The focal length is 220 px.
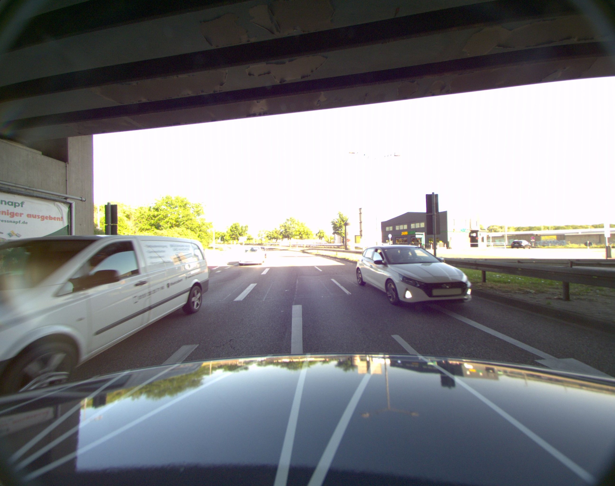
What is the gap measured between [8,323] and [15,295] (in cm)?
53

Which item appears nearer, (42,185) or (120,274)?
(120,274)

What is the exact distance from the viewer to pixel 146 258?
3910 millimetres

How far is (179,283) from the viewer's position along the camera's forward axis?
4.72 m

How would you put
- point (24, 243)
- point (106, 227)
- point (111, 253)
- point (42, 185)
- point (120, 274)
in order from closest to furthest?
1. point (111, 253)
2. point (120, 274)
3. point (24, 243)
4. point (42, 185)
5. point (106, 227)

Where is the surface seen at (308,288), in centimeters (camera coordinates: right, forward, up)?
(-2, 827, -165)

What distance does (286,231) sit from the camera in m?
61.2

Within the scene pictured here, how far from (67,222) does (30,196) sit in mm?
1138

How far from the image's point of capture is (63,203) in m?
7.35

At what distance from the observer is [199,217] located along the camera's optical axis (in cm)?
5726

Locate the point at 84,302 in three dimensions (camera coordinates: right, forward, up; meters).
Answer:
(-2.78, 2.68, -0.71)

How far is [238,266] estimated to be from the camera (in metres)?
18.8

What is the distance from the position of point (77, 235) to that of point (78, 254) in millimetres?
7216

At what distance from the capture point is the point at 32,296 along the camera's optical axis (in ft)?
7.63

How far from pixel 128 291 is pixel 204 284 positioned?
2.67 m

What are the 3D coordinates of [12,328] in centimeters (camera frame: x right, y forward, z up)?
(-280, 205, -79)

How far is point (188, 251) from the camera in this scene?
5445mm

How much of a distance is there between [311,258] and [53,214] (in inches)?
821

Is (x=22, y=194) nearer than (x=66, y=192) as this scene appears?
Yes

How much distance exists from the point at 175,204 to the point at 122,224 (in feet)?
39.7

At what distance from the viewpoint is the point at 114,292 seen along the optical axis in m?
2.90

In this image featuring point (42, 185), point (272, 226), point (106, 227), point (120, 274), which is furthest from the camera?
point (272, 226)

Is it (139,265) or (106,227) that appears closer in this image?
(139,265)
